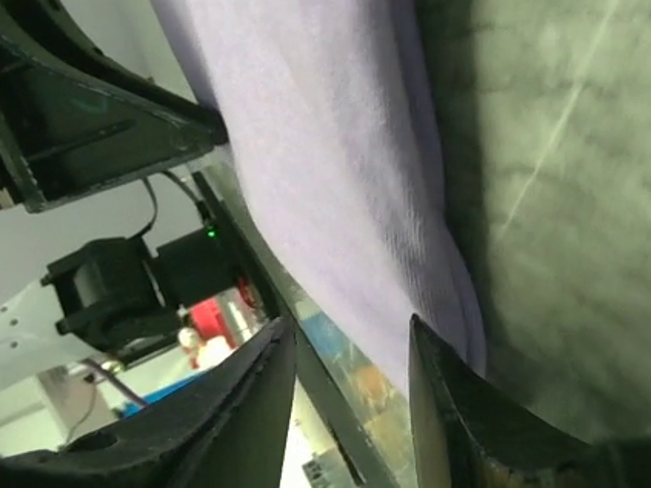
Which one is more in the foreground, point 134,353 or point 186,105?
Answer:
point 186,105
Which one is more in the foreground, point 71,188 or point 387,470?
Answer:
point 71,188
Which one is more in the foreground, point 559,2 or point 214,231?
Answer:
point 559,2
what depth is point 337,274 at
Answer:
18.9 cm
